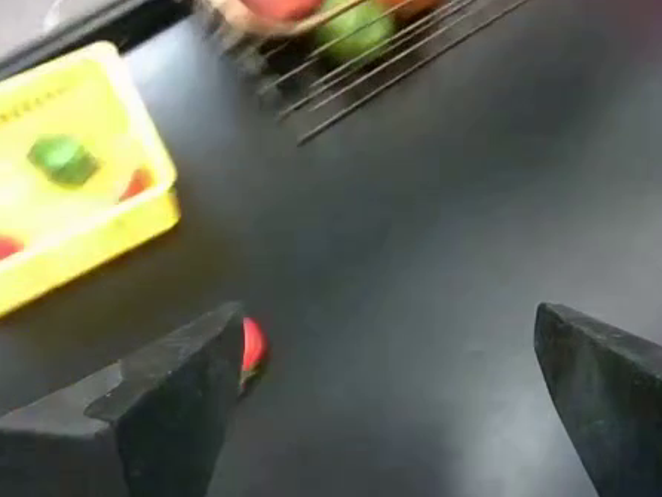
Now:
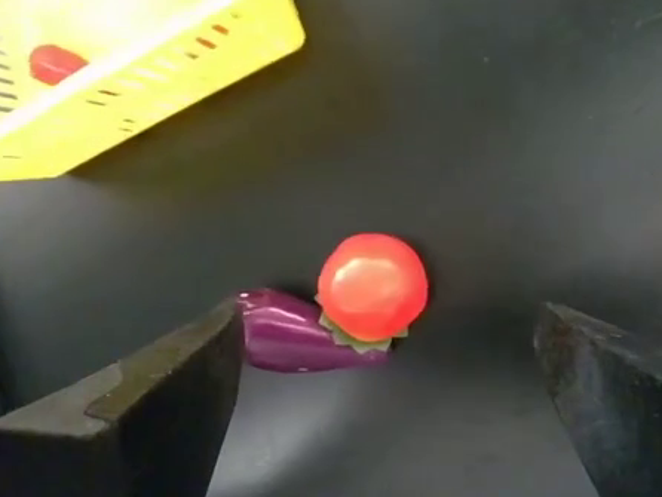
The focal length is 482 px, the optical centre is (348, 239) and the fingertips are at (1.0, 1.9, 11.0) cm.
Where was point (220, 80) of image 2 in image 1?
[113, 251]
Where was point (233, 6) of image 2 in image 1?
[138, 209]
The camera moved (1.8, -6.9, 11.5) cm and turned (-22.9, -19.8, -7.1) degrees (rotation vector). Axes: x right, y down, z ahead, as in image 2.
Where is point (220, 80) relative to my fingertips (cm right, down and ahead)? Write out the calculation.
Same point in image 1: (113, 251)
Lens distortion: small
With the camera's turn undone = (113, 251) rotated by (22.9, 19.8, 7.1) degrees = (299, 38)
Parallax in x = 299 - 220 = 79 px
Pixels from centre = 299 - 348 = -49 px
Depth = (focal length * move right - pixels from centre * move ahead) / parallax = (482 * 1.8 - (-49) * 11.5) / 79 = (867.6 - (-563.5)) / 79 = 1431.1 / 79 = 18.1 cm
Right of the camera = (x - centre x) * depth / focal length = (220 - 348) * 18.1 / 482 = -4.8 cm
Down from the camera = (y - centre y) * depth / focal length = (80 - 239) * 18.1 / 482 = -6.0 cm
Offset = (right, down, depth) - fingertips = (-4.8, -6.0, 18.1) - (1.0, 1.9, 11.0) = (-5.8, -7.9, 7.1) cm
Between the fingers? no
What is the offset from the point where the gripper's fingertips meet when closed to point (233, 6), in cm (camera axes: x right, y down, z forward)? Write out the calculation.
Same point in image 1: (138, 209)
Lens distortion: small
With the camera's turn undone = (138, 209) rotated by (22.9, 19.8, 7.1) degrees = (323, -8)
Parallax in x = 323 - 233 = 90 px
Pixels from centre = 323 - 348 = -25 px
Depth = (focal length * move right - pixels from centre * move ahead) / parallax = (482 * 1.8 - (-25) * 11.5) / 90 = (867.6 - (-287.5)) / 90 = 1155.1 / 90 = 12.8 cm
Right of the camera = (x - centre x) * depth / focal length = (233 - 348) * 12.8 / 482 = -3.1 cm
Down from the camera = (y - centre y) * depth / focal length = (6 - 239) * 12.8 / 482 = -6.2 cm
Offset = (right, down, depth) - fingertips = (-3.1, -6.2, 12.8) - (1.0, 1.9, 11.0) = (-4.1, -8.1, 1.8) cm
Between the fingers? no
